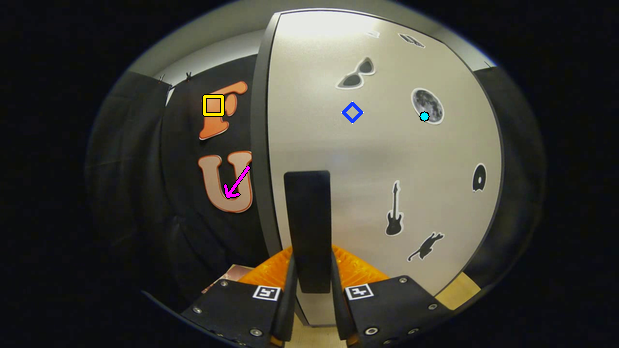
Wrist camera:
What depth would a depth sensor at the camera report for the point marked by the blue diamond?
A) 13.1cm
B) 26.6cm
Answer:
A)
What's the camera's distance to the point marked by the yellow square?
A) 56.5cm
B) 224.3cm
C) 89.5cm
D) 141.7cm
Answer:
A)
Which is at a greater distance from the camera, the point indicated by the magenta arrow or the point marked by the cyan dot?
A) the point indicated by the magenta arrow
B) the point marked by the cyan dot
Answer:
A)
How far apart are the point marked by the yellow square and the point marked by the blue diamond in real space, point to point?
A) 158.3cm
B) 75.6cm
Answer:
B)
